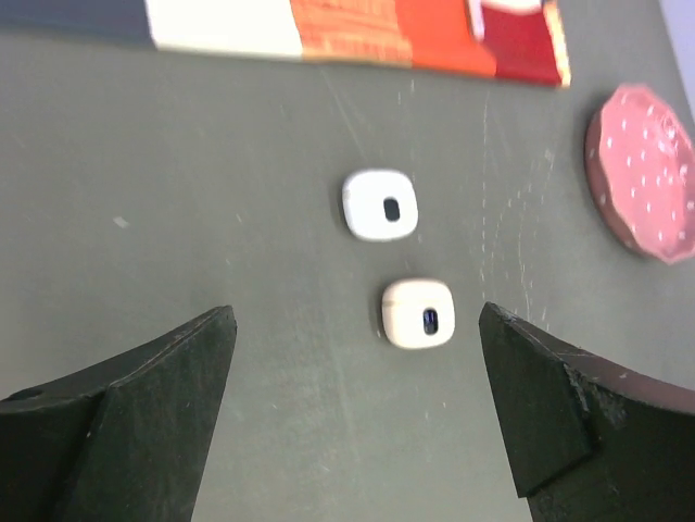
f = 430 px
how about the pink plate at (646, 174), is it farther than 900mm from the camera
Return a boolean.
false

Is the point at (13, 158) at a shallower depth than the cream case at (419, 312)? Return a boolean.
true

Tell me the distance from the camera to the point at (248, 23). Give it in mm. Use a full sentence.
From the viewpoint of this photo, the point at (248, 23) is 275mm away.

I'm wondering how far the cream case at (419, 312) is from the point at (248, 23). Give it in mm. Use a full sentence.
Between the point at (248, 23) and the cream case at (419, 312), the distance is 220mm.

Could you estimate how far the white case at (379, 203) is from the camera in mm? Use a full sentence.
From the lens, the white case at (379, 203) is about 276mm away.

